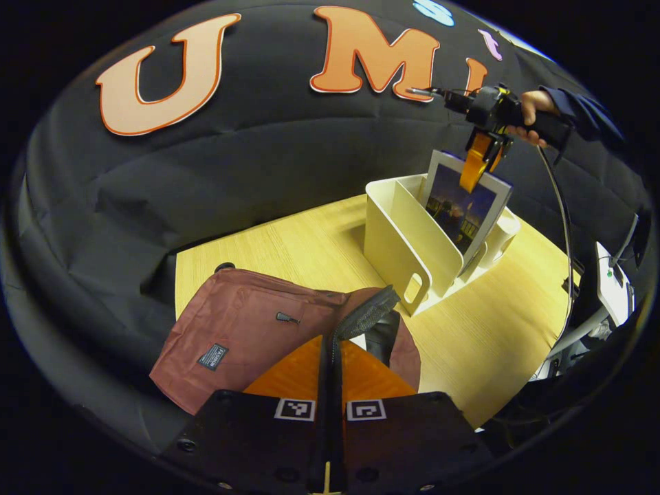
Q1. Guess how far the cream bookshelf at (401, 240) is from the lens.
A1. 35.5 cm

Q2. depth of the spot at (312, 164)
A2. 51.8 cm

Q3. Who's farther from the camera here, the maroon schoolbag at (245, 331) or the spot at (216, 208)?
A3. the spot at (216, 208)

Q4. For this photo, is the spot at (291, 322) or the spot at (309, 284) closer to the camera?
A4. the spot at (291, 322)

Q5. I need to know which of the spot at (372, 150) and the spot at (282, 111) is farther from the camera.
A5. the spot at (372, 150)

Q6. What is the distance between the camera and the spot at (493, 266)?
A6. 46.6 cm

